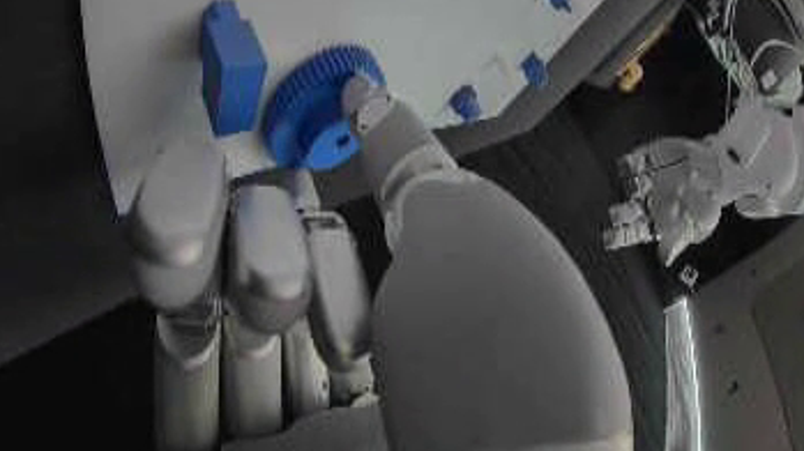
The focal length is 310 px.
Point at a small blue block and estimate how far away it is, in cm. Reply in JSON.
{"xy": [229, 60], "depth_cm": 6.6}
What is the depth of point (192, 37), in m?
0.08
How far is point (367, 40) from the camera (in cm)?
12.7
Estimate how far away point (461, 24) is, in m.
0.16
